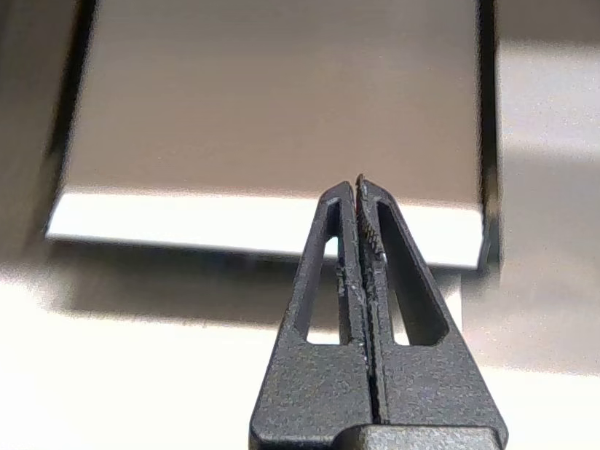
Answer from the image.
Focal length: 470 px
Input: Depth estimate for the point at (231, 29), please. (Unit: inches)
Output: 9.8 inches
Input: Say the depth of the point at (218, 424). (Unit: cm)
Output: 26.4 centimeters
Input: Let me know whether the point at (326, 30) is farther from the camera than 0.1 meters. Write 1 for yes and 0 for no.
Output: 1
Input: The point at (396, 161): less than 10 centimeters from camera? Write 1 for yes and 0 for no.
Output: 0
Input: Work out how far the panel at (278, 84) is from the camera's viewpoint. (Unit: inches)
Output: 9.5 inches
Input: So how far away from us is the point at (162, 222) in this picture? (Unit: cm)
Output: 22.4 centimeters
